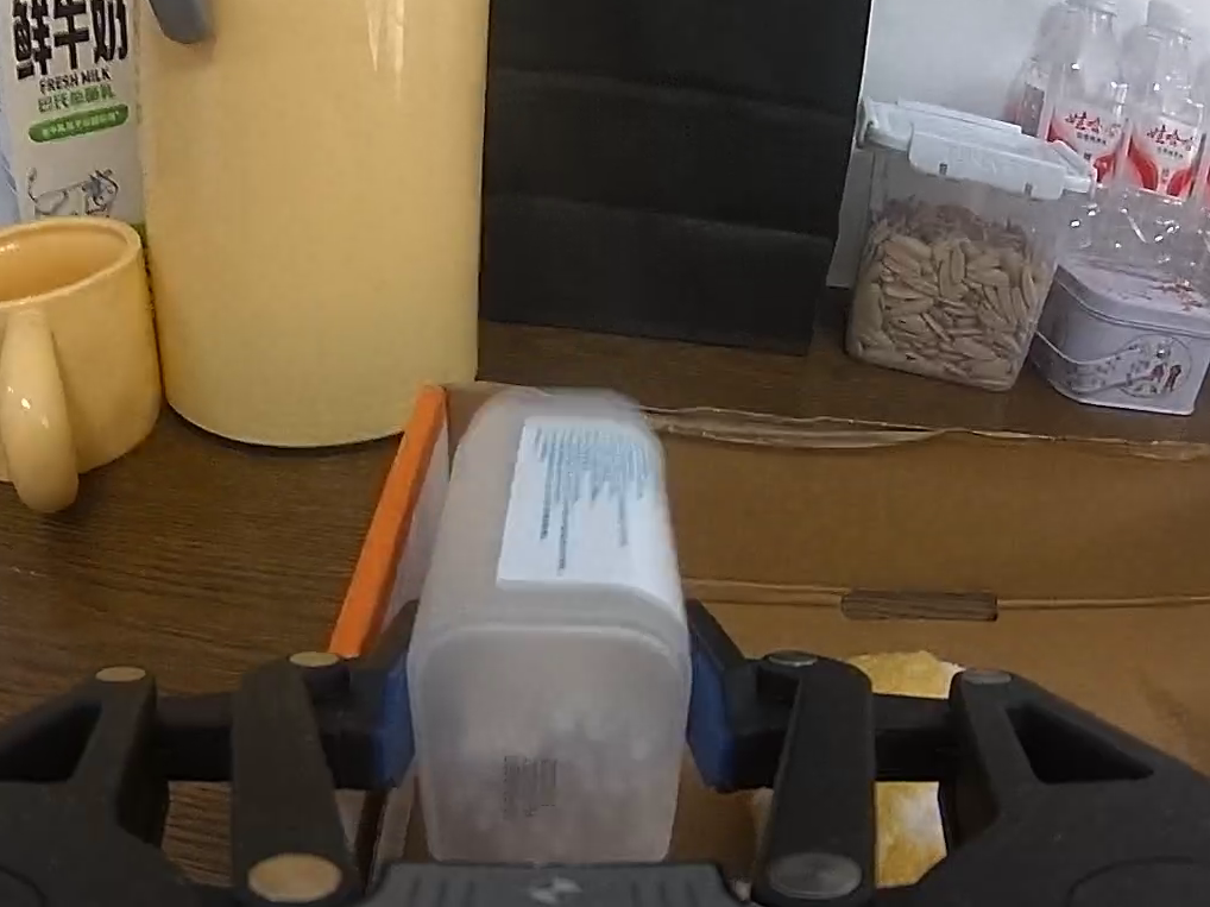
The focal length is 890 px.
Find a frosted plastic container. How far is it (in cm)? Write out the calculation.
Position in the image: (547, 666)
Edges: (415, 627), (686, 627)
Size in pixels = 686 − 415 = 271 px
Real size ≈ 3.5 cm
Depth = focal length × real size ÷ size in pixels = 890 × 3.5 ÷ 271 = 11.5 cm
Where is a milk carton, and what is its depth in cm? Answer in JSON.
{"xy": [64, 17], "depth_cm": 34.3}
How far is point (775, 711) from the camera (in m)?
0.103
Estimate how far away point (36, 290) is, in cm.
32.9
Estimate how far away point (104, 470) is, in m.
0.314
